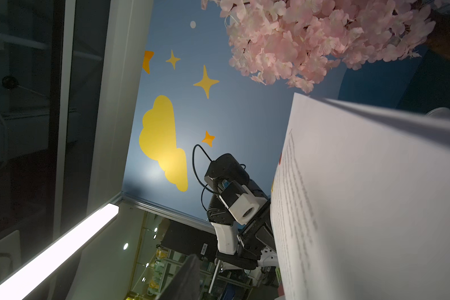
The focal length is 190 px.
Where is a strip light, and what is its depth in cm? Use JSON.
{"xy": [31, 273], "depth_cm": 50.5}
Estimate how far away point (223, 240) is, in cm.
49.3
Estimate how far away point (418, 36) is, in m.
0.370
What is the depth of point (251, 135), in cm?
80.1
